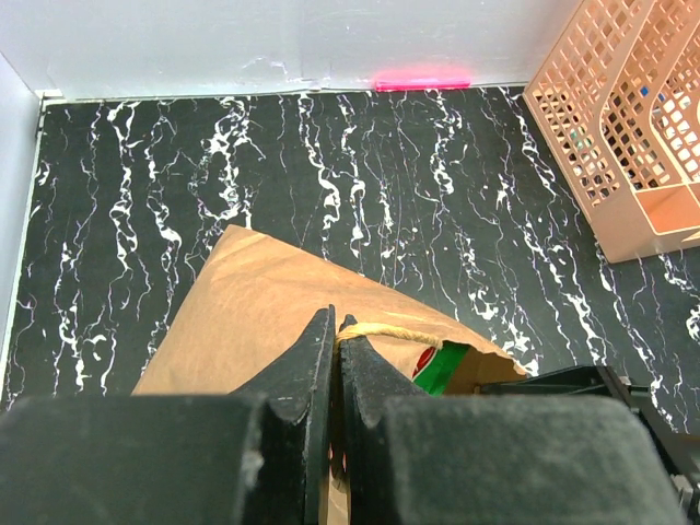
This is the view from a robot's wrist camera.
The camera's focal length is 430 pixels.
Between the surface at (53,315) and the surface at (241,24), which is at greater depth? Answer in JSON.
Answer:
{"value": "surface at (241,24)"}
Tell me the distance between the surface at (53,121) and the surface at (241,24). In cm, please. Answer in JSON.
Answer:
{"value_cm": 30.3}
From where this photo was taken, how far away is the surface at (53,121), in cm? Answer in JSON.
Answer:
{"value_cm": 60.5}
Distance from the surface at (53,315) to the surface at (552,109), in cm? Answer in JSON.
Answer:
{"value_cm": 74.7}
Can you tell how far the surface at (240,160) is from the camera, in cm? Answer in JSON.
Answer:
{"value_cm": 60.8}
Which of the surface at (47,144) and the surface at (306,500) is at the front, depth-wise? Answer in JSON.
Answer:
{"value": "surface at (306,500)"}
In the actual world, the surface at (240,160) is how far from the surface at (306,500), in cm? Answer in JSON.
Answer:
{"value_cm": 59.2}
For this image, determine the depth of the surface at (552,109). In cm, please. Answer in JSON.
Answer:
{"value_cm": 65.7}
